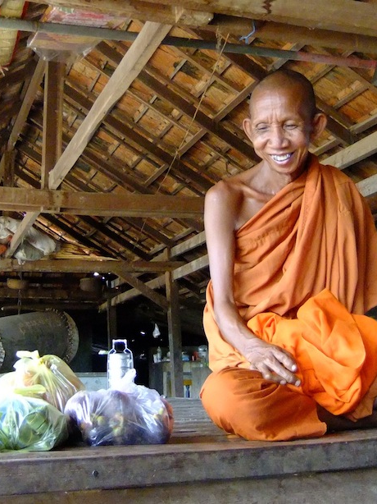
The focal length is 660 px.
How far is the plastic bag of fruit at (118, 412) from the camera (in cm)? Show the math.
Endpoints: (63, 410), (172, 410)
Real span ≈ 28.5 cm
Span in the image = 172 - 63 = 109 px
Depth = focal length × real span / span in the image = 660 × 28.5 / 109 = 172.6 cm
